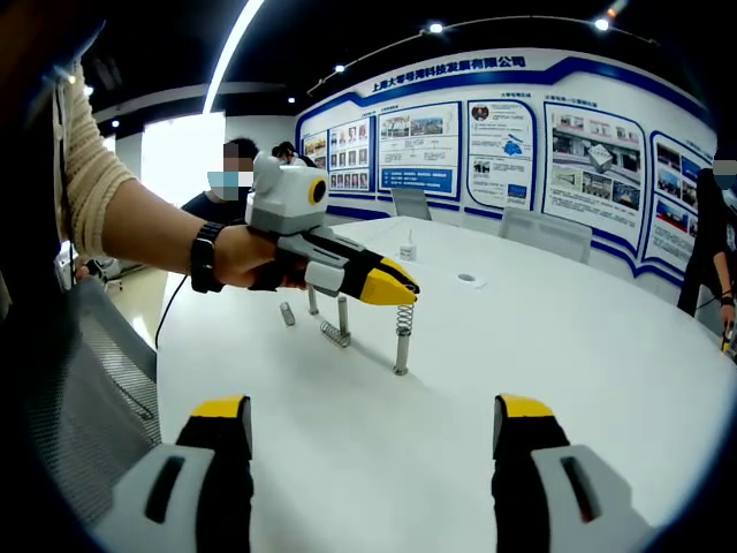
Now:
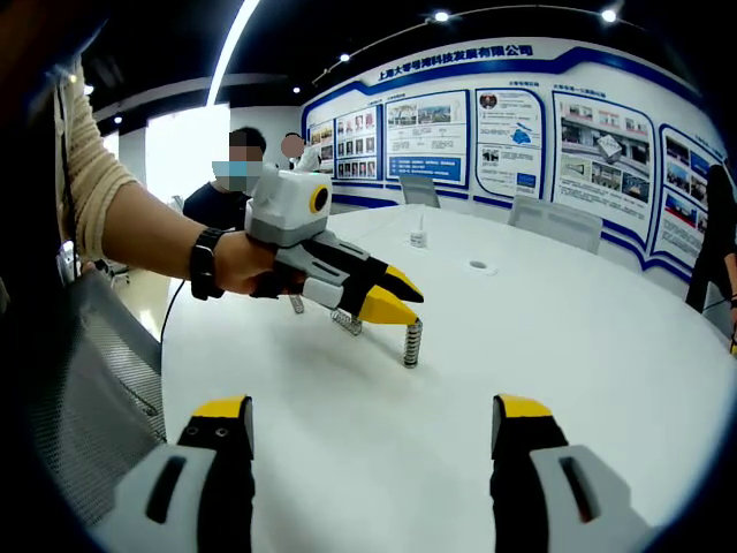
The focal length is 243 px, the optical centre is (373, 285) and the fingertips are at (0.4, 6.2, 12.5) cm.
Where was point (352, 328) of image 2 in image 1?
[341, 340]
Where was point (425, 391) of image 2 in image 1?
[418, 399]
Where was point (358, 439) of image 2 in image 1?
[352, 444]
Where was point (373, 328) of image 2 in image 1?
[362, 335]
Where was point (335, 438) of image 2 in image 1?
[329, 443]
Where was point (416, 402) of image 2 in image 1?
[410, 410]
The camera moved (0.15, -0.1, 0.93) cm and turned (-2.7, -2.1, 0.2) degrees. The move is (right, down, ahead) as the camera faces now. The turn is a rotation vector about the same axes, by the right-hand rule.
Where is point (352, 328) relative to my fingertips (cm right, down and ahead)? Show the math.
Match in image 1: (341, 340)
Lens distortion: small
Without the rotation = (341, 340) rotated by (2.7, 2.1, -0.2) degrees = (350, 328)
Disparity in x = 350 - 352 = -2 px, too small to triangulate
Depth by eye ~ 30.6 cm
Right of the camera = (x - centre x) * depth / focal length = (352 - 373) * 30.6 / 243 = -2.6 cm
Down from the camera = (y - centre y) * depth / focal length = (328 - 285) * 30.6 / 243 = 5.4 cm
From the fingertips = (right, down, depth) - fingertips = (-2.6, 5.4, 30.6) - (0.4, 6.2, 12.5) = (-3.0, -0.8, 18.1) cm
Would closing now pinch that exact spot? no
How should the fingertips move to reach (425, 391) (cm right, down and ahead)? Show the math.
Match in image 1: (418, 399)
Lens distortion: small
Without the rotation = (418, 399) rotated by (2.7, 2.1, -0.2) degrees = (427, 386)
Disparity in y = 386 - 391 = -5 px, too small to triangulate
Depth by eye ~ 21.6 cm
Right of the camera ~ 5.1 cm
Down from the camera ~ 10.2 cm
From the fingertips = (right, down, depth) - fingertips = (5.1, 10.2, 21.6) - (0.4, 6.2, 12.5) = (4.7, 4.0, 9.1) cm
Would closing now pinch that exact spot? no
